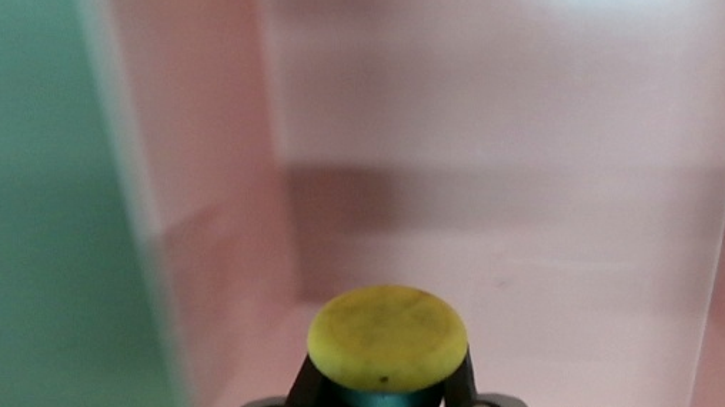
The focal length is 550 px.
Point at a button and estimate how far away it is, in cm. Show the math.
Position in the image: (387, 339)
Endpoints: (307, 339), (467, 339)
Size in pixels = 467 - 307 = 160 px
Physical size ~ 4.0 cm
Depth = focal length * physical size / size in pixels = 550 * 4.0 / 160 = 13.8 cm
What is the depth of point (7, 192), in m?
0.30
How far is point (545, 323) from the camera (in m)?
0.29
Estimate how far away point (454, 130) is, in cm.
26.0
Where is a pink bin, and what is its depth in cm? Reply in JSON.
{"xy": [201, 180], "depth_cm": 21.9}
